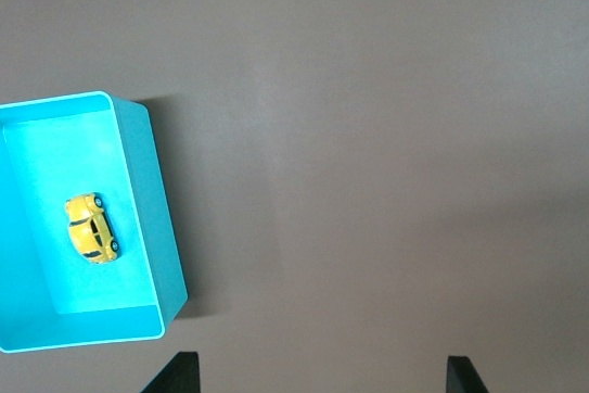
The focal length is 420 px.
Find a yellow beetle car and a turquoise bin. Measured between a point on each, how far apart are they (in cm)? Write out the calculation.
Yellow beetle car: pixel (90, 231), depth ≈ 59.9 cm
Turquoise bin: pixel (68, 146), depth ≈ 61.0 cm
Gap across the image ≈ 13.1 cm
Depth gap = 61.0 - 59.9 = 1.1 cm
Total distance = √(gap across the image² + depth gap²) = √(13.1² + 1.1²) = 13.1 cm
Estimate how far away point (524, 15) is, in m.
0.549
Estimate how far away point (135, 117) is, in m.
0.543
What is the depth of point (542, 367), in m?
0.653
